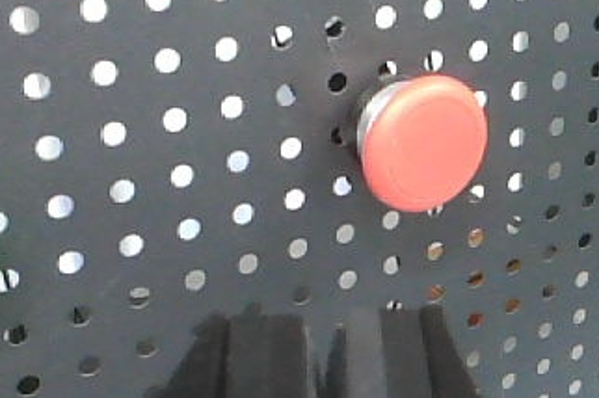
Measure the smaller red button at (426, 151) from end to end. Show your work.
True span ≈ 3.8 cm
Opposite edges: (408, 78), (440, 206)
Apparent span = sqrt((440 - 408)^2 + (206 - 78)^2) = 132 px
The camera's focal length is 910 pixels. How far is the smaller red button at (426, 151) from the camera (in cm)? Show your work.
Distance = focal length * true span / apparent span = 910 * 3.8 / 132 = 26.2 cm
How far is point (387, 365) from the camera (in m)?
0.096
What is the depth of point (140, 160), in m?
0.236
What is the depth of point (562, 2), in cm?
28.1
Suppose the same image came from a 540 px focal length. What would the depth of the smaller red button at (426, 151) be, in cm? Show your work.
Distance = focal length * true span / apparent span = 540 * 3.8 / 132 = 15.5 cm
